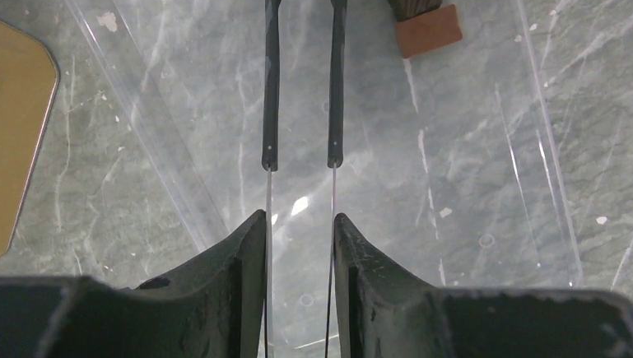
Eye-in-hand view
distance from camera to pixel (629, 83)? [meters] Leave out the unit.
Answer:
0.224
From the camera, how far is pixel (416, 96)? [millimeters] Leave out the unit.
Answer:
231
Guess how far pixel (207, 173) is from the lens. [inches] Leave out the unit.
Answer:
9.9
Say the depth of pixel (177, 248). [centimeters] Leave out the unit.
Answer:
27.1
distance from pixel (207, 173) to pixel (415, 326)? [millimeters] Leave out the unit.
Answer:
234
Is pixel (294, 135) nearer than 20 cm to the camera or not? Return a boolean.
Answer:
False
